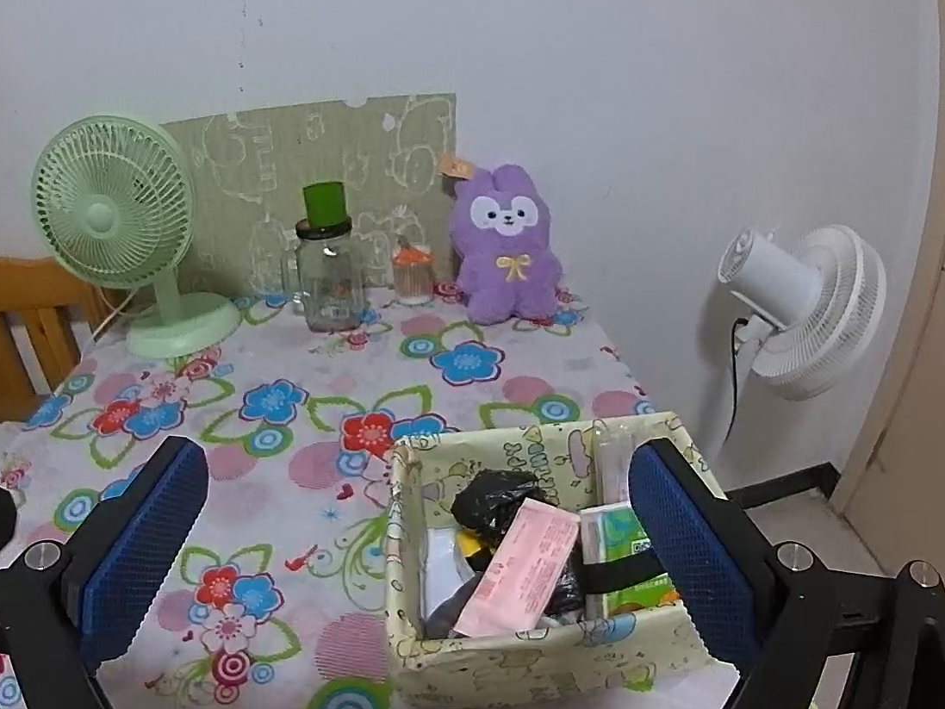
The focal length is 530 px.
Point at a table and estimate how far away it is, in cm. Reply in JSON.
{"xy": [507, 393], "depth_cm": 53.7}
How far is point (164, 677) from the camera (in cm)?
25.2
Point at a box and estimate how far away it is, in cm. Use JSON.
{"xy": [507, 661], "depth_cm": 20.2}
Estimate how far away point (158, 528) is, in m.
0.084
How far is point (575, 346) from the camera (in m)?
0.612
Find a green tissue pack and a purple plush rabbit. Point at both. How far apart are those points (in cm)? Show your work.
Green tissue pack: at (628, 551), depth ~ 24.2 cm
Purple plush rabbit: at (507, 245), depth ~ 66.7 cm
Difference across the image ~ 19.8 cm
Depth difference = 66.7 - 24.2 = 42.5 cm
Straight-line distance = sqrt(difference across the image**2 + depth difference**2) = sqrt(19.8**2 + 42.5**2) = 46.9 cm
